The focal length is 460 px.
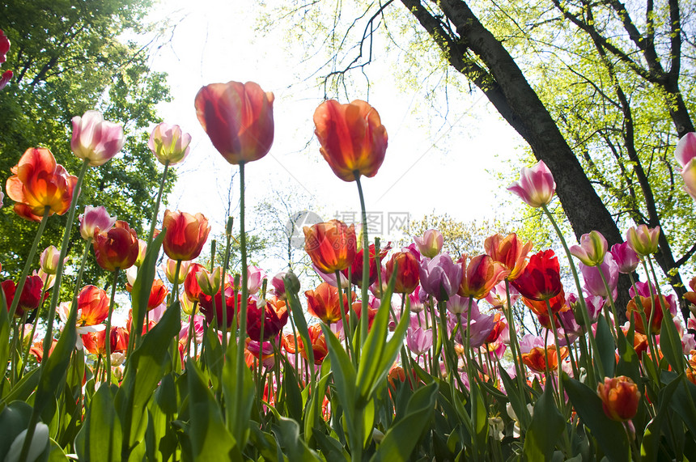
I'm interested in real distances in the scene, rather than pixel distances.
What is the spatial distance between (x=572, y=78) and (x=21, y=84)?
10.8 m

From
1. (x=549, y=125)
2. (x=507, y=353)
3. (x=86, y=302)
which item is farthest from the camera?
(x=549, y=125)

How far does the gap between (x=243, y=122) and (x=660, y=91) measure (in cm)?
824

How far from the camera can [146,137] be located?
37.2ft

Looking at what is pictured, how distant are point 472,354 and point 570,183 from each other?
3.53 m

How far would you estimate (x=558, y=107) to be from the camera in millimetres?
8617

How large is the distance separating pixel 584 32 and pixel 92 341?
8951 millimetres

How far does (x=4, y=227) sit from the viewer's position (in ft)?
26.7

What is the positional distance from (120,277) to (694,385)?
10.3 meters

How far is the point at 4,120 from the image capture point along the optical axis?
733cm

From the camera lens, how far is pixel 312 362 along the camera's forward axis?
0.70m

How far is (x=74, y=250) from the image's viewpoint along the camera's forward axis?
960cm

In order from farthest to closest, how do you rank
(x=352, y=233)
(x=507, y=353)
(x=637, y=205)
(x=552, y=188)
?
(x=637, y=205) → (x=507, y=353) → (x=552, y=188) → (x=352, y=233)

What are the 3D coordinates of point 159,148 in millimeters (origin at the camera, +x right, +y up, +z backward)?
(-379, 166, -917)

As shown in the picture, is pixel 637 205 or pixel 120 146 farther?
pixel 637 205

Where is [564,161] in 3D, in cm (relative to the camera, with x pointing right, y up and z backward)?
(199, 64, -418)

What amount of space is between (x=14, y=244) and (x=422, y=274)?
32.0 feet

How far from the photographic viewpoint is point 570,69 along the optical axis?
8023mm

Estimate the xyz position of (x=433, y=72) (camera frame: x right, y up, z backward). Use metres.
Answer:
(1.34, 2.50, -7.18)

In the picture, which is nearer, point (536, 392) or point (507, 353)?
point (536, 392)

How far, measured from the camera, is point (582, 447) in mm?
724

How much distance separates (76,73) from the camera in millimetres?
9383
